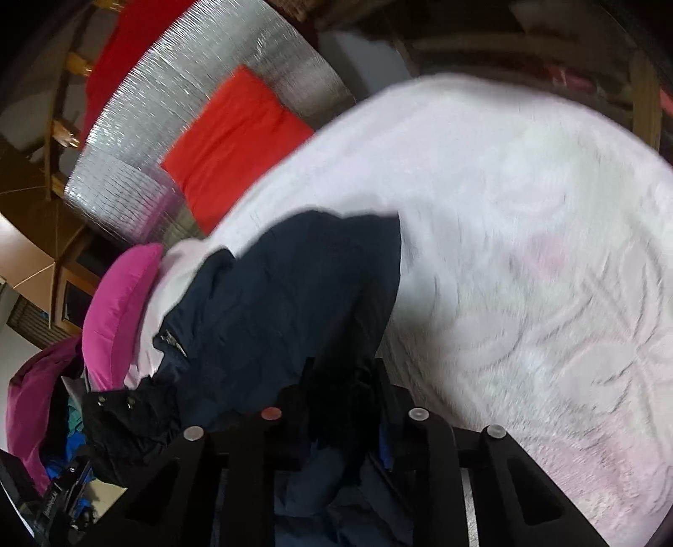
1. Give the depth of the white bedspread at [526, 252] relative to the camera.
I'd estimate 12.8 centimeters.
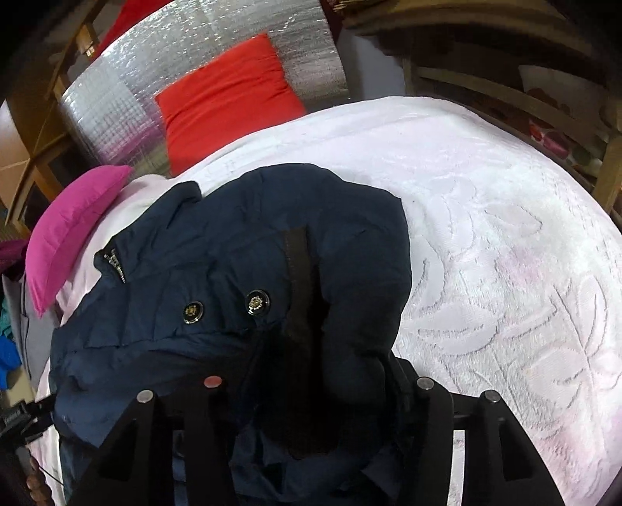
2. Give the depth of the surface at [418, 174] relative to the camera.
I'd estimate 19.9 centimeters.
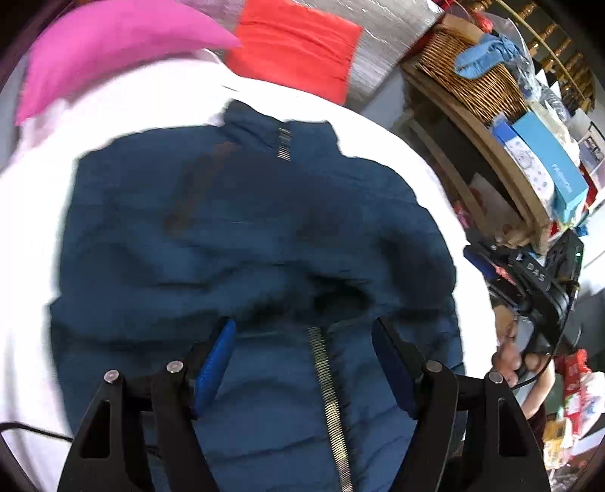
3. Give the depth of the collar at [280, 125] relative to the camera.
I'd estimate 23.8 centimeters.
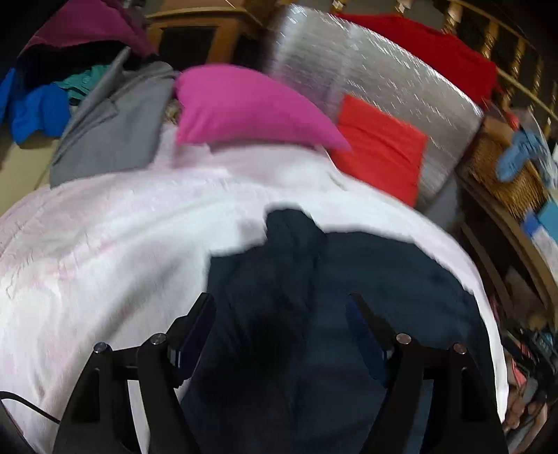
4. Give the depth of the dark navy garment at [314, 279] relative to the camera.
I'd estimate 19.9 centimeters.
